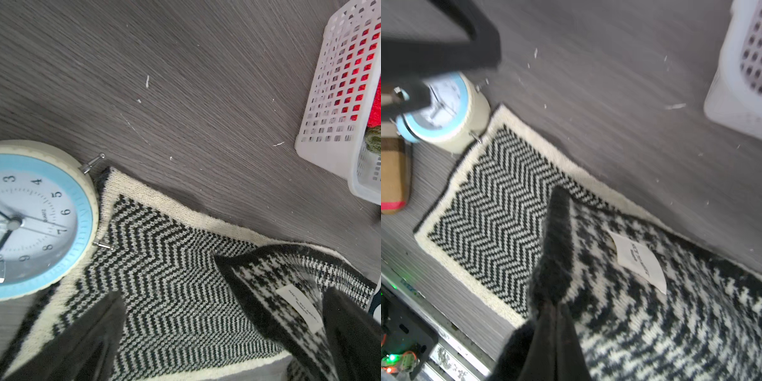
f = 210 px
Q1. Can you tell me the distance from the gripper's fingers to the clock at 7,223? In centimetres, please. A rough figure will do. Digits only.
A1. 12

